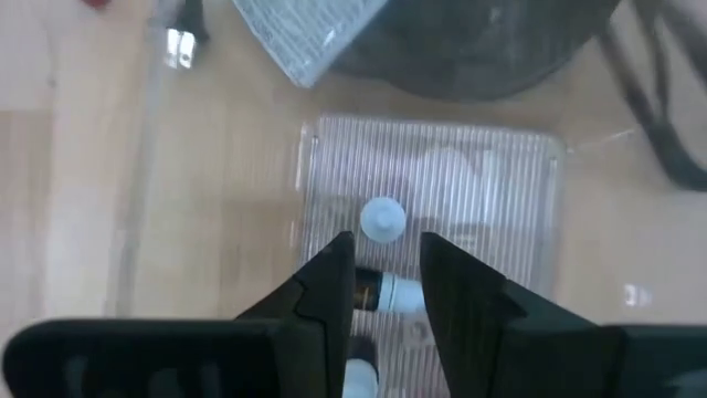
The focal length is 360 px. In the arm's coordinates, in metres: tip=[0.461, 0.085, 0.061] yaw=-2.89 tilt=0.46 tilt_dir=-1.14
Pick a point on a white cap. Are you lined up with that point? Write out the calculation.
White cap: pixel (383, 219)
Spot straight below the gripper: (386, 249)
Offset right in the image: about -0.001 m
Offset up in the image: about 0.014 m
Image right, in the arm's axes = (cos(yaw), sin(yaw)) = (cos(-2.89), sin(-2.89)) = (-0.969, -0.249)
Image up, in the arm's axes = (-sin(yaw), cos(yaw)) = (0.249, -0.969)
Move = offset right * image right + offset up * image up = -0.001 * (-0.969, -0.249) + 0.014 * (0.249, -0.969) = (0.004, -0.013) m
Goal = tip + move = (0.461, 0.085) + (0.004, -0.013) = (0.465, 0.072) m
Distance to move = sqrt(0.004^2 + (-0.013)^2) = 0.014 m
Lined up (within 0.02 m)? 0.014 < 0.02, so yes
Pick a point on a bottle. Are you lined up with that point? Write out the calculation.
Bottle: pixel (389, 295)
Spot straight below the gripper: (386, 249)
Offset right in the image: about 0.001 m
Offset up in the image: about -0.019 m
Image right, in the arm's axes = (cos(yaw), sin(yaw)) = (cos(-2.89), sin(-2.89)) = (-0.969, -0.249)
Image up, in the arm's axes = (-sin(yaw), cos(yaw)) = (0.249, -0.969)
Move = offset right * image right + offset up * image up = 0.001 * (-0.969, -0.249) + (-0.019) * (0.249, -0.969) = (-0.006, 0.018) m
Goal = tip + move = (0.461, 0.085) + (-0.006, 0.018) = (0.455, 0.103) m
Distance to move = sqrt((-0.006)^2 + 0.018^2) = 0.019 m
Lined up (within 0.02 m)? 0.019 < 0.02, so yes
